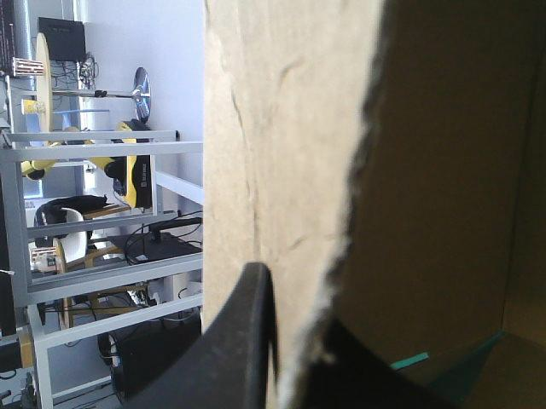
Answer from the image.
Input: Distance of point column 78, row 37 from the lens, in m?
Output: 3.61
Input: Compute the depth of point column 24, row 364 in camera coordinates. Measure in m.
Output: 1.36
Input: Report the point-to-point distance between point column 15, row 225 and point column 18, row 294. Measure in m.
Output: 0.20
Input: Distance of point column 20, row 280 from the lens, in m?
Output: 1.23
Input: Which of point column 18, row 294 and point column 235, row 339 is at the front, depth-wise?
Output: point column 235, row 339
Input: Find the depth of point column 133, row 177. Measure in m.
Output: 2.49
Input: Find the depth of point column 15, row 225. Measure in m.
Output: 1.22
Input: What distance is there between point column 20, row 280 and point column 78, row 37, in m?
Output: 2.96
